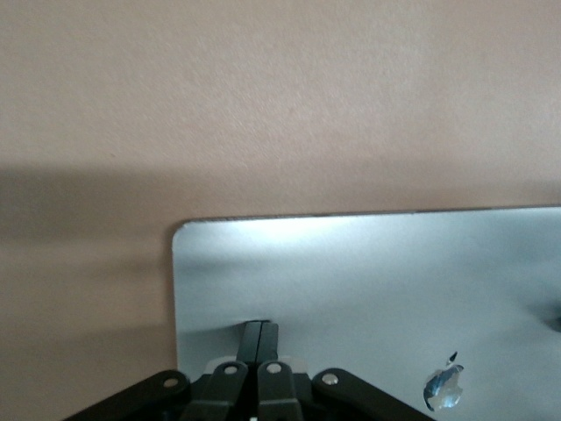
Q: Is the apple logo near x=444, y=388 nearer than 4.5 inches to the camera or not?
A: No.
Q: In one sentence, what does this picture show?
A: A flat silver panel with a shiny apple-shaped logo lies on a plain tan surface, with a black gripper at the bottom edge.
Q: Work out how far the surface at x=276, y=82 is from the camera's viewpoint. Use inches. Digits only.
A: 6.0
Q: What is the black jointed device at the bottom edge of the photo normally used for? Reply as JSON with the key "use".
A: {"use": "gripping and picking up objects"}
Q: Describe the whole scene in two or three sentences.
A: A smooth silver panel with rounded corners and a reflective apple logo fills the lower right of the view, resting on a plain tan surface. Black gripper parts with visible screws reach in from the bottom edge. Soft shadows fall across the tan surface to the left of the panel.
